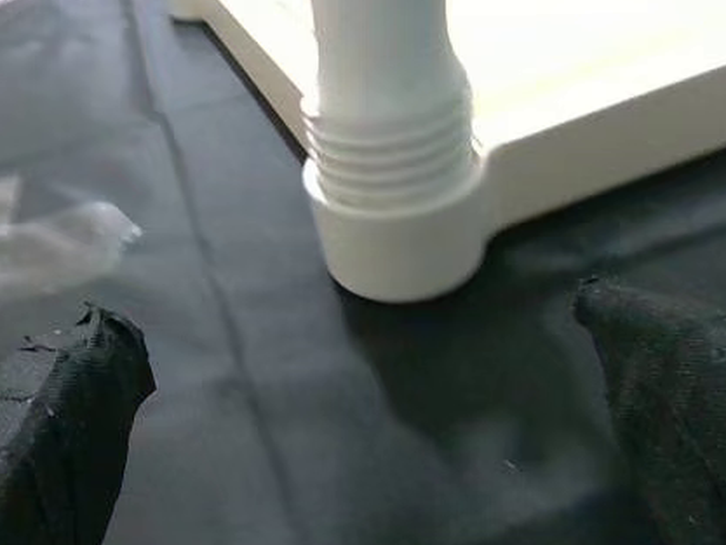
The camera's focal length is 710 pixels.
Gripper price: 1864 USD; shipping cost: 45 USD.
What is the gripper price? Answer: The gripper price is 1864 USD.
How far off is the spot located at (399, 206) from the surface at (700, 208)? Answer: Roughly 10.4 cm
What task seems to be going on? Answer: Handling or assembling a white plastic item
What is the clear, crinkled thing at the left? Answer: A piece of clear plastic
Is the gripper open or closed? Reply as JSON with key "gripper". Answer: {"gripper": "open"}
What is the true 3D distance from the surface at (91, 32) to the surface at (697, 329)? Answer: Roughly 48.8 cm
